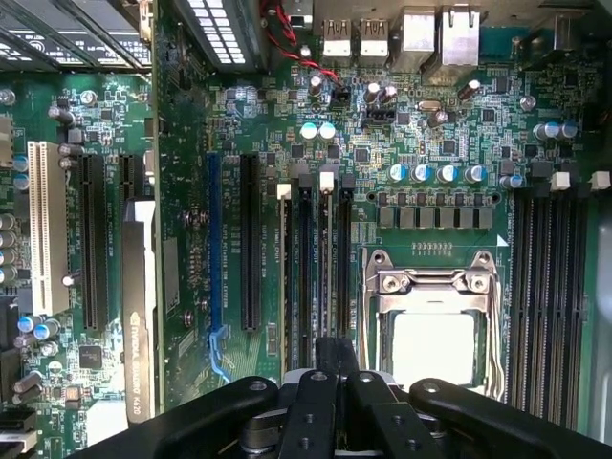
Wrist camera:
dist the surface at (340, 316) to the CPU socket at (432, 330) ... 4.8 cm
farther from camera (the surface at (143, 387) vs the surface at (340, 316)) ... the surface at (340, 316)
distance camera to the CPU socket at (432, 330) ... 19.5 cm
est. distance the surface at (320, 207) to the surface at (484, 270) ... 9.4 cm
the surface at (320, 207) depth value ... 19.3 cm
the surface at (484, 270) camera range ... 19.9 cm
